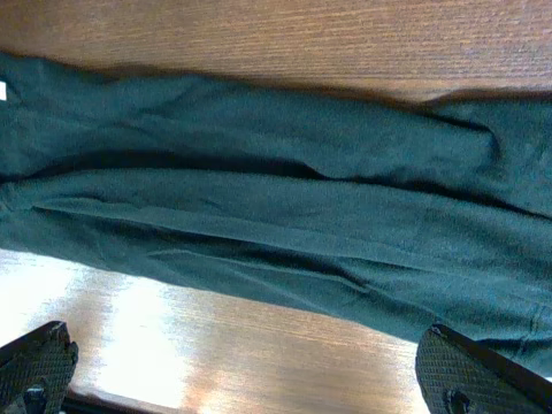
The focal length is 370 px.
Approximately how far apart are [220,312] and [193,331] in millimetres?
40

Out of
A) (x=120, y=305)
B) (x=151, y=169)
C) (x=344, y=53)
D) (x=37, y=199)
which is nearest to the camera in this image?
(x=344, y=53)

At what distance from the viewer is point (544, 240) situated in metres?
0.241

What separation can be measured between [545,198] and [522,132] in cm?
4.3

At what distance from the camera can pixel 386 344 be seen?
30.7cm

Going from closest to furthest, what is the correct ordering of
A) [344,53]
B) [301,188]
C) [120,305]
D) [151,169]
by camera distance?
[344,53]
[301,188]
[151,169]
[120,305]

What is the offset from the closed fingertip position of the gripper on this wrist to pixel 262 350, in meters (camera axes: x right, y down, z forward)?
(-0.004, 0.096, 0.245)

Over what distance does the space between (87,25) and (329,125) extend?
0.199 metres

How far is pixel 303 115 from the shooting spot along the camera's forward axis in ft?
0.834

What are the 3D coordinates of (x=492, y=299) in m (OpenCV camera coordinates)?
(0.148, 0.064, 0.267)

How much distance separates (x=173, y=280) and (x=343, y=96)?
0.686 ft

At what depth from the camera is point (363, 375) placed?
32.3cm

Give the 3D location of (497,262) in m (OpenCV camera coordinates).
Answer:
(0.138, 0.035, 0.244)

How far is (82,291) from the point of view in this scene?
1.218ft

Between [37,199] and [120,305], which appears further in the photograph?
[120,305]

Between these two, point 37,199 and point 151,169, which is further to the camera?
point 37,199

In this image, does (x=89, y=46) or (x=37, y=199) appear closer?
(x=89, y=46)

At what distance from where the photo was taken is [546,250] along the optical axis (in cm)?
24.1

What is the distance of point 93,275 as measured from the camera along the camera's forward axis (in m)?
0.359

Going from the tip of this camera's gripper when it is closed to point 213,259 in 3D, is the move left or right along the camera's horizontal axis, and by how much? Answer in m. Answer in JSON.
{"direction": "left", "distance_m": 0.044}

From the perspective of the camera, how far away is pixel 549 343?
266mm

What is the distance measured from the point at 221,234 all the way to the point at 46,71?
19.6cm

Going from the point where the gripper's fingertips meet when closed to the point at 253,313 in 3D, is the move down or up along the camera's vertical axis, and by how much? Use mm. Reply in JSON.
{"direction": "down", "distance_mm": 59}

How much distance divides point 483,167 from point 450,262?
64 millimetres

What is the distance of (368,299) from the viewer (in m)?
0.285

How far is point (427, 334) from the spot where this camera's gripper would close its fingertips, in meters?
0.046

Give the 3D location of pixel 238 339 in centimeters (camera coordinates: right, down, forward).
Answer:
(-3.5, 12.3, 34.3)
